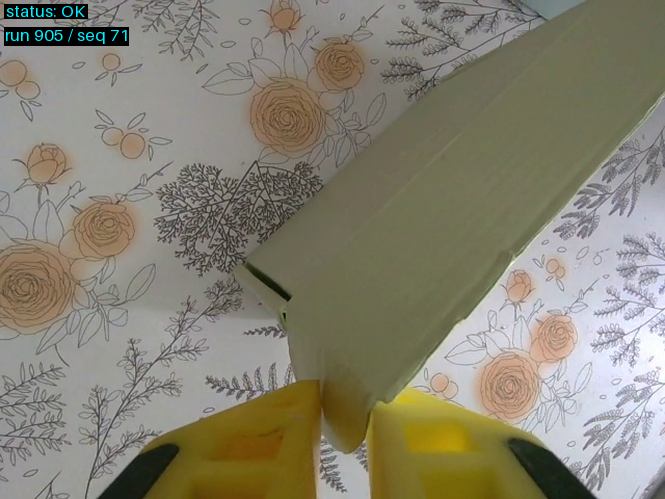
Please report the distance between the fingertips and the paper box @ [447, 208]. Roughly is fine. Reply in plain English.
Estimated at 52 millimeters.
